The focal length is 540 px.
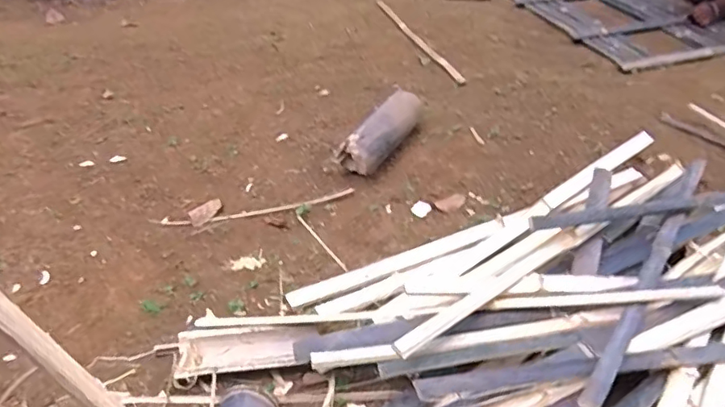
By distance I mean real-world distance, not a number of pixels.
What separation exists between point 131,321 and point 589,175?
1039 millimetres

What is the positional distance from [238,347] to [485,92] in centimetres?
113.4

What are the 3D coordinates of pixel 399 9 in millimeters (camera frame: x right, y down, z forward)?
(156, -817, 2278)

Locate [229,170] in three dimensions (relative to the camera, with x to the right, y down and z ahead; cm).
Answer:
(-35.2, -8.7, 142.5)

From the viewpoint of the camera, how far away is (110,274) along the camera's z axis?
1.13 meters

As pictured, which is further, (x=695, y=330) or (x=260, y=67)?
(x=260, y=67)

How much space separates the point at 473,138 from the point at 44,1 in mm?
2080

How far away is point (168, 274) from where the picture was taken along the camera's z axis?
3.678 feet

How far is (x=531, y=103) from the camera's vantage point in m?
1.66

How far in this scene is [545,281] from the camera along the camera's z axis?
944 mm

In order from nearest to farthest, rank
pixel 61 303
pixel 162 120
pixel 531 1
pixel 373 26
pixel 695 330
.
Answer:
pixel 695 330, pixel 61 303, pixel 162 120, pixel 373 26, pixel 531 1

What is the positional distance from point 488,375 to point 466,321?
11.2 cm

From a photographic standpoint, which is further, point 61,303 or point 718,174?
point 718,174

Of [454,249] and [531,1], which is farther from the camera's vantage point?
[531,1]

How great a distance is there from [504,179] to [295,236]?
0.56m

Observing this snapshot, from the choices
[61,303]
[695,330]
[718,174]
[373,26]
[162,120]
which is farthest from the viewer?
[373,26]

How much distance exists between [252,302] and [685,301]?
0.76 m

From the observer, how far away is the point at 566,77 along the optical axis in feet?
6.05

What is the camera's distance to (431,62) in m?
1.86

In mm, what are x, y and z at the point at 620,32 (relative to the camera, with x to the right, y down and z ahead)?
(1001, -663, 2113)

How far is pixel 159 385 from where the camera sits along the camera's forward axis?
0.90 m

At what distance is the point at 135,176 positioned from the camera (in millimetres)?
1402

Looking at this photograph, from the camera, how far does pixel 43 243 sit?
1191mm
